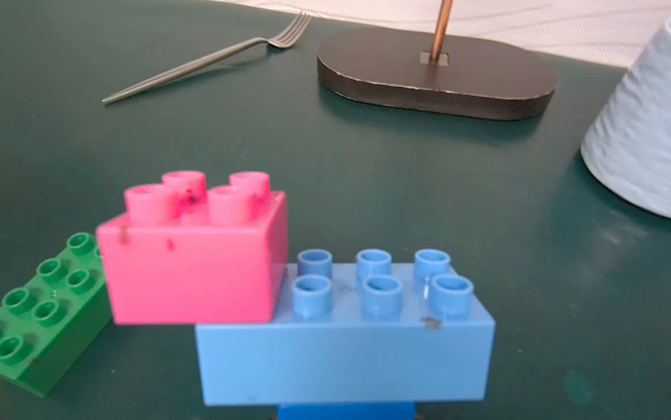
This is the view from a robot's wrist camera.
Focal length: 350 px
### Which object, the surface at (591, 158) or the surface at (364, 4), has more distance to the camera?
surface at (364, 4)

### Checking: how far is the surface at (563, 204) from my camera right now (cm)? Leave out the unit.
24.6

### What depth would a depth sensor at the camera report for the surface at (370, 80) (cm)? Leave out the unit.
31.6

